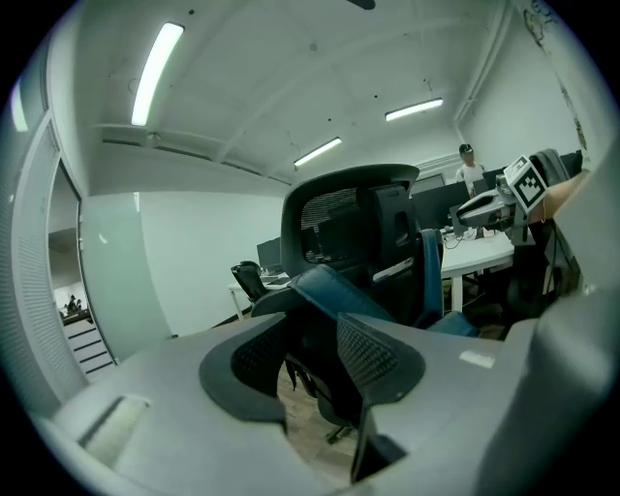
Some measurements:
Question: Find the depth of the surface at column 290, row 224. Answer in meters.
Answer: 0.25 metres

Question: Check whether the distance from the camera to the surface at column 276, row 220 is below 2 metres. Write 1 for yes and 0 for no.
Answer: 0

Question: The surface at column 251, row 265 is it farther from camera than the surface at column 283, row 259? Write 1 for yes and 0 for no.
Answer: 1

Question: Could you check if the surface at column 249, row 224 is closer to the camera than 1.4 metres? Write 1 for yes and 0 for no.
Answer: 0

Question: Given 5 metres, is the surface at column 321, row 111 nearer the camera than that? Write 1 for yes and 0 for no.
Answer: 1

Question: What's the distance from my viewpoint to the surface at column 314, row 113, in meters?
Answer: 2.16 metres

